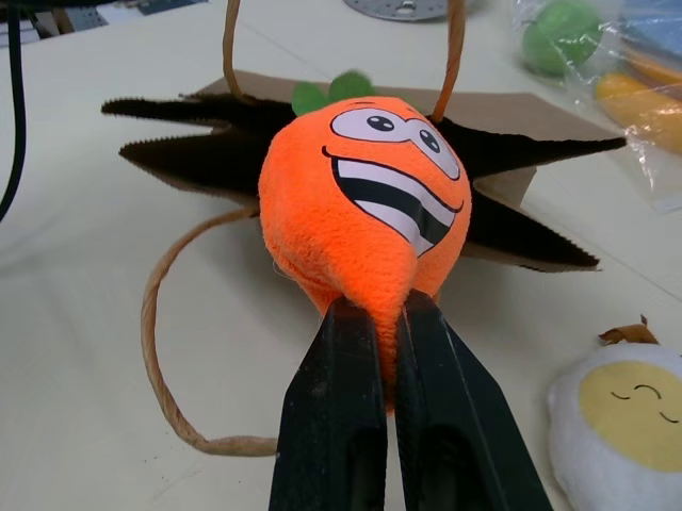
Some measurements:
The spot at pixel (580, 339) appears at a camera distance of 24cm.
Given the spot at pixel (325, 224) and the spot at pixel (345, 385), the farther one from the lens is the spot at pixel (325, 224).
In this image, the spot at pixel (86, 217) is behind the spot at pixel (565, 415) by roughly 11cm.
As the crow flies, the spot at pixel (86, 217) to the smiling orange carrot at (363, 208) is 27cm.
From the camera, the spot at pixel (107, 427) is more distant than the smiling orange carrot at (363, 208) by 11cm.
